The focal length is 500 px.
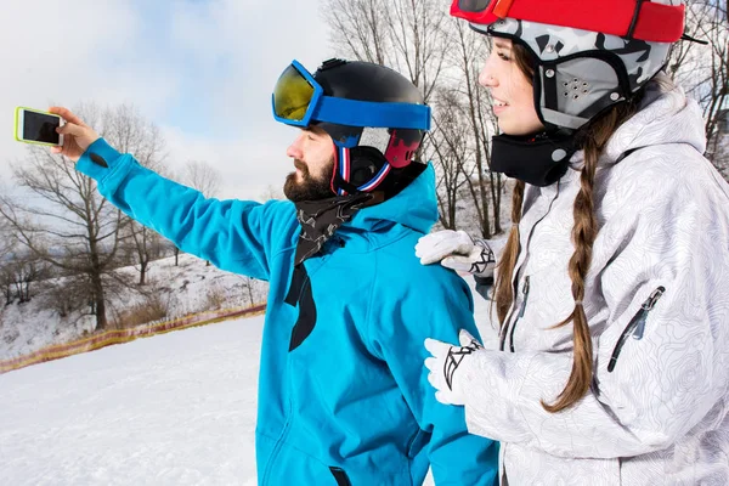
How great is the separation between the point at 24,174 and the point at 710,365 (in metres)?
26.8

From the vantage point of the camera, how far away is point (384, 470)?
155 cm

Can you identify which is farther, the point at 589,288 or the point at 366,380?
the point at 366,380

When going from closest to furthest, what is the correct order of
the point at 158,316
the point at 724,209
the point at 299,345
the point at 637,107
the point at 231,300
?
the point at 724,209 < the point at 637,107 < the point at 299,345 < the point at 158,316 < the point at 231,300

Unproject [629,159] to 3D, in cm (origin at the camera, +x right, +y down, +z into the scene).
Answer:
(54, -17, 102)

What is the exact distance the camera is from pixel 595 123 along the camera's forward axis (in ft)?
3.77

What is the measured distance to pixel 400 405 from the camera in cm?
156

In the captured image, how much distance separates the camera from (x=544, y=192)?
128cm

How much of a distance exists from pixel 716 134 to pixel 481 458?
567 inches

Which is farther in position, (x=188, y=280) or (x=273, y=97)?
(x=188, y=280)

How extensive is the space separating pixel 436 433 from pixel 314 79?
48.9 inches

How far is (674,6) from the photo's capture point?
1113 millimetres

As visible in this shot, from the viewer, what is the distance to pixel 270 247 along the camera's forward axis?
2.03m

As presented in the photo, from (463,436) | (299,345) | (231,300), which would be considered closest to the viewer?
(463,436)

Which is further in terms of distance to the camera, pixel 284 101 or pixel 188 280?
pixel 188 280

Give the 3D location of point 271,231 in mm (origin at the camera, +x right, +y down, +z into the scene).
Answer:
(-377, -47, 2033)

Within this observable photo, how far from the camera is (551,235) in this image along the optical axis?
117cm

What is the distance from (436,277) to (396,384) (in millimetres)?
363

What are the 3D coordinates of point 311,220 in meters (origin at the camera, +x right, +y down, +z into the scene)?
(-0.19, -0.08, 1.76)

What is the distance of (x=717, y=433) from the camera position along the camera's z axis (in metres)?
1.02

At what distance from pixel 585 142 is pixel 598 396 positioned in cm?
56

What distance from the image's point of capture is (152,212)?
212 cm

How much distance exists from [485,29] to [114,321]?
21812mm
